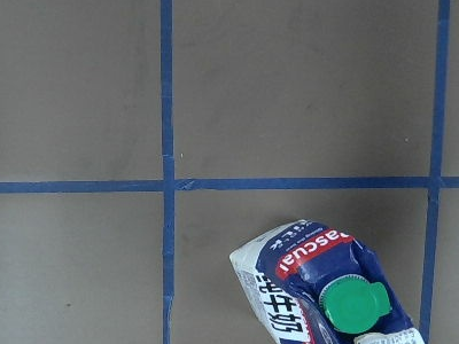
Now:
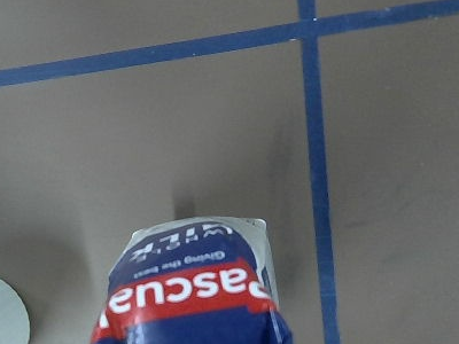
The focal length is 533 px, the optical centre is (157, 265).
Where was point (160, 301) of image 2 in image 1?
moved
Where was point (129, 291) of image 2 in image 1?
moved
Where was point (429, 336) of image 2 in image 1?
[234, 134]
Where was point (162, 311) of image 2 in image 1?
moved
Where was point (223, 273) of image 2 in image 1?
moved
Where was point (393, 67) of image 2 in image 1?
out of view
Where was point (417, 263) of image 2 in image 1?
[229, 78]
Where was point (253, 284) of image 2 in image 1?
moved
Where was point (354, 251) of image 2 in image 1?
[186, 65]
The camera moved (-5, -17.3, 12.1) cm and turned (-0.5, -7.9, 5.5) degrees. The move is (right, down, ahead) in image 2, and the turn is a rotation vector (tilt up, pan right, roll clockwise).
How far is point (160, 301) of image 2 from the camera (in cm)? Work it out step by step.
In image 1: it moved, so can't triangulate
Depth ≈ 13.8 cm
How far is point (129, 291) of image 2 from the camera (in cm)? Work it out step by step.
In image 1: it moved, so can't triangulate
Depth ≈ 14.4 cm
